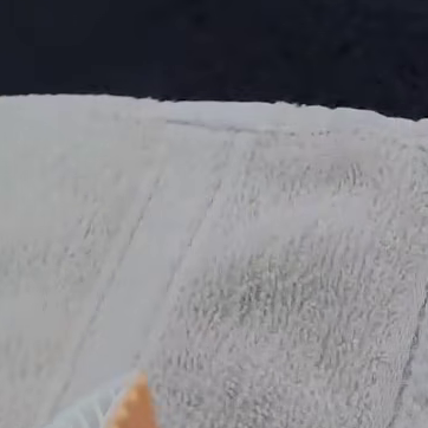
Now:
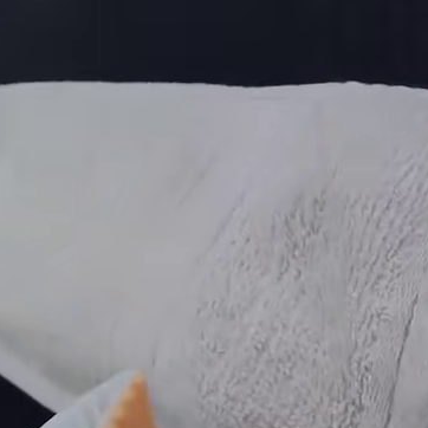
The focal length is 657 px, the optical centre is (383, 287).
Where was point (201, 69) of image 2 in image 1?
out of view
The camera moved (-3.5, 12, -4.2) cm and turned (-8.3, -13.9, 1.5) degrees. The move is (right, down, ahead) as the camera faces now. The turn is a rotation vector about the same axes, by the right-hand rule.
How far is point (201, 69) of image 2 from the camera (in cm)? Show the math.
In image 1: out of view, so can't triangulate
Depth ≈ 20.9 cm
